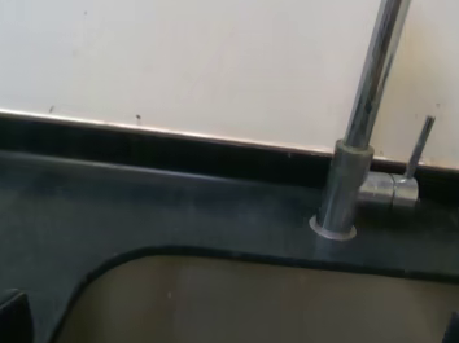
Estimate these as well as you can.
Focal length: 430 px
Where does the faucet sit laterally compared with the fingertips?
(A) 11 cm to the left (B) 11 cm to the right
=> (B) 11 cm to the right
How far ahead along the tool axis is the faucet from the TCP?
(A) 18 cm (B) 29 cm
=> (B) 29 cm
